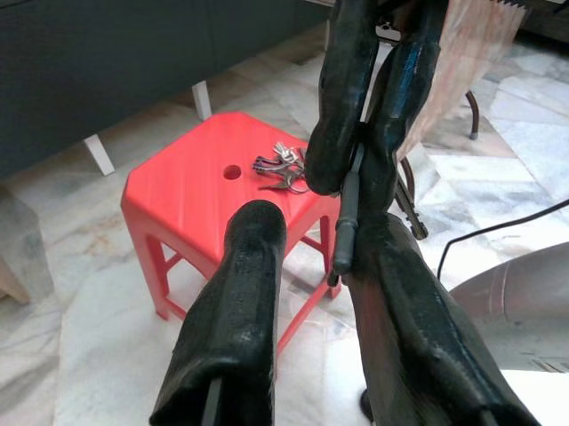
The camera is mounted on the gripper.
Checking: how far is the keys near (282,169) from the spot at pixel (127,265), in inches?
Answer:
25.0 inches or so.
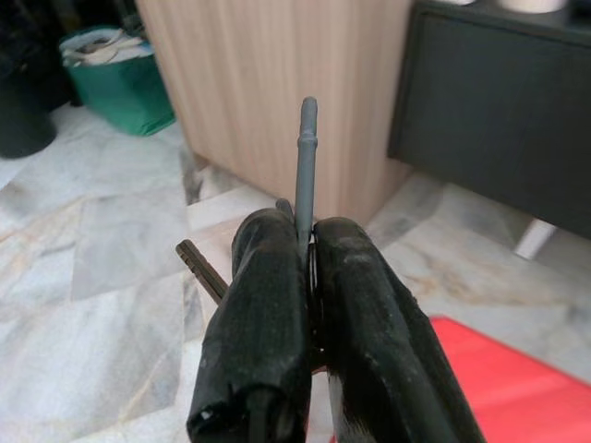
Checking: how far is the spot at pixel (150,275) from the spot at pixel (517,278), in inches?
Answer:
35.3 inches or so.
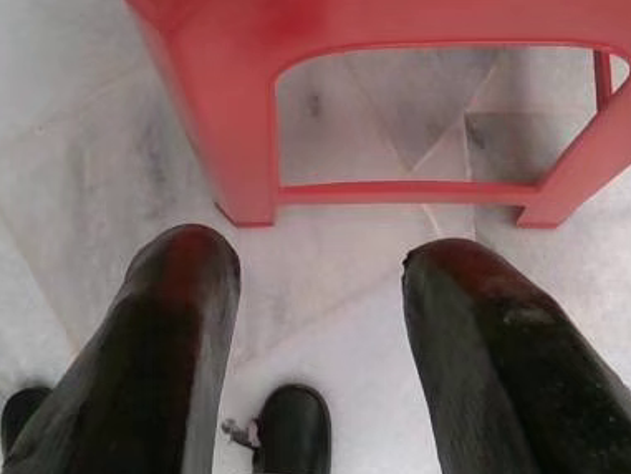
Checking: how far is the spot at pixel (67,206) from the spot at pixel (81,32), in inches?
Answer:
7.1 inches or so.
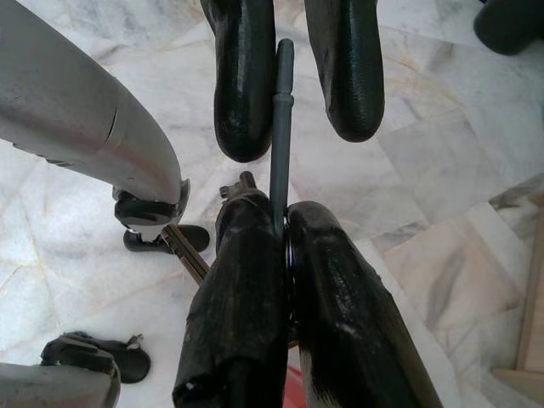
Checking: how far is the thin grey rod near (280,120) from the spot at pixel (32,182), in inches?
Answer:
34.4 inches or so.
